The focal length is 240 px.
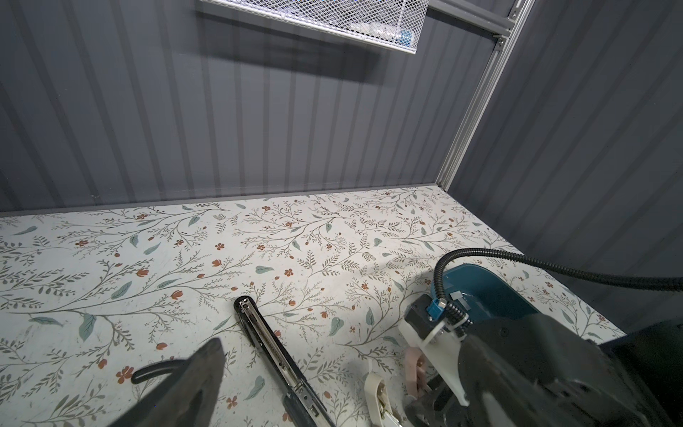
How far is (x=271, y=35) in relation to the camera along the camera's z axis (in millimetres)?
467

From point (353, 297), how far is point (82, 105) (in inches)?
22.24

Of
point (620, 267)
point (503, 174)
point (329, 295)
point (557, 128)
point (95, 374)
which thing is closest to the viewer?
point (95, 374)

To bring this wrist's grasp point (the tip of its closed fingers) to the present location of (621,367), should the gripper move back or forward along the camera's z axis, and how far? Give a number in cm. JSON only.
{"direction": "forward", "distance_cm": 7.3}

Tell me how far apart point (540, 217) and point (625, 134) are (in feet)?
0.76

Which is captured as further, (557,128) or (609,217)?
(557,128)

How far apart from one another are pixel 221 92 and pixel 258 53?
105 mm

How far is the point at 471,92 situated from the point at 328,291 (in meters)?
0.73

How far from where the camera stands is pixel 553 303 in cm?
50.8

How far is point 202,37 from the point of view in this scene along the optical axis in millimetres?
429

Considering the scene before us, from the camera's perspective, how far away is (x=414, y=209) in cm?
70.3

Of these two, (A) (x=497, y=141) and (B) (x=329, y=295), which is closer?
(B) (x=329, y=295)

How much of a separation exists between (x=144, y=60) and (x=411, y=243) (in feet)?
2.04

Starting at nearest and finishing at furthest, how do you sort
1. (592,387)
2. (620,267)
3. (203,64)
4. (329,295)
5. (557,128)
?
1. (592,387)
2. (329,295)
3. (203,64)
4. (620,267)
5. (557,128)

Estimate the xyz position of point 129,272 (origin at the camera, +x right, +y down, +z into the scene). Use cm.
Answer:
(-33.7, 8.7, 37.9)

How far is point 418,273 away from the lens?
19.82 inches

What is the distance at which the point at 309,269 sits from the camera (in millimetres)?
454

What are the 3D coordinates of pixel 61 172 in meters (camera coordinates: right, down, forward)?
(-0.531, -0.072, 0.452)

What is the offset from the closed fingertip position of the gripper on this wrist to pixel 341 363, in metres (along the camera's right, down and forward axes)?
(0.000, 0.146, 0.242)

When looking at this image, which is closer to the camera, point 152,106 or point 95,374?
point 95,374

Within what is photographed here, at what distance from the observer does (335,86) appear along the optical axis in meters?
0.57

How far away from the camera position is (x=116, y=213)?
0.47 meters

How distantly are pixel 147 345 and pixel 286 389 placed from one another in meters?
0.19

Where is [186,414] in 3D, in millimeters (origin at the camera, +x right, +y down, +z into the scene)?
(-49, 59, 76)

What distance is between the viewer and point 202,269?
1.345 ft

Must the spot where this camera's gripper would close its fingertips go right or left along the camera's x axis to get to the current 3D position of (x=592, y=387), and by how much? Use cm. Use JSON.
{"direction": "right", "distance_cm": 13.5}

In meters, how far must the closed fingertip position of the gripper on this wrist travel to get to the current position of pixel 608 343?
0.23
